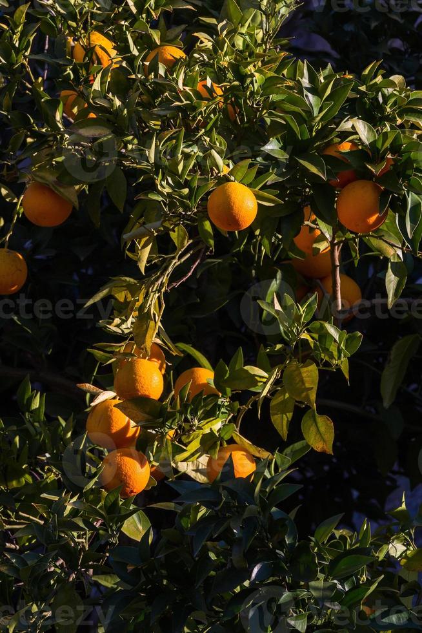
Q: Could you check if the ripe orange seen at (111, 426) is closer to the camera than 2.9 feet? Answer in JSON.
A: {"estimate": false}
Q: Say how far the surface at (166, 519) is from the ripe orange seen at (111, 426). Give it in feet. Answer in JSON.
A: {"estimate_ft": 2.0}
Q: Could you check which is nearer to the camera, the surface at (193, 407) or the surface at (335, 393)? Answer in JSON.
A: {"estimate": "surface at (193, 407)"}
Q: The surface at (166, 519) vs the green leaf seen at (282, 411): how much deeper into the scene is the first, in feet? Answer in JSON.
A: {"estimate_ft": 2.0}
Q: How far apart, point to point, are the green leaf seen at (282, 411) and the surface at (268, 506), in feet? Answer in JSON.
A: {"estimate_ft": 0.6}
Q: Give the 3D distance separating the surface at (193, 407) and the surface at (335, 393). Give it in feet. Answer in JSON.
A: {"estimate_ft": 2.4}
